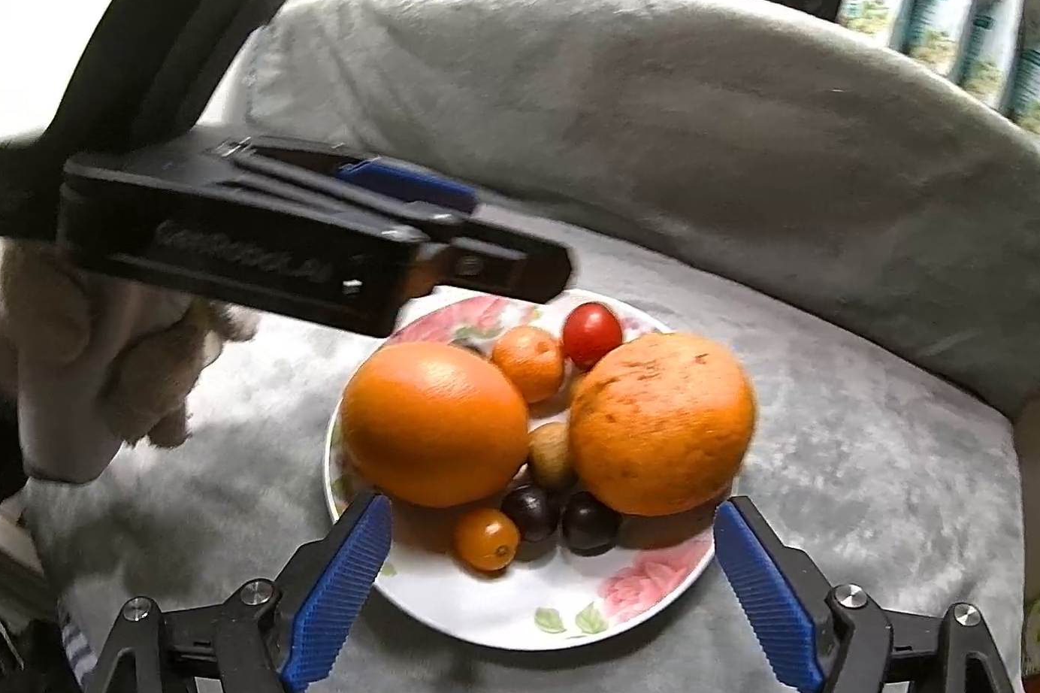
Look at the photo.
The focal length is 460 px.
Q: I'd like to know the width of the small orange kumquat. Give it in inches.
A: 1.1
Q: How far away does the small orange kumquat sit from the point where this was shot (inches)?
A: 6.4
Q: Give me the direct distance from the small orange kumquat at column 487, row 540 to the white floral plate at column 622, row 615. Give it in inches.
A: 2.2
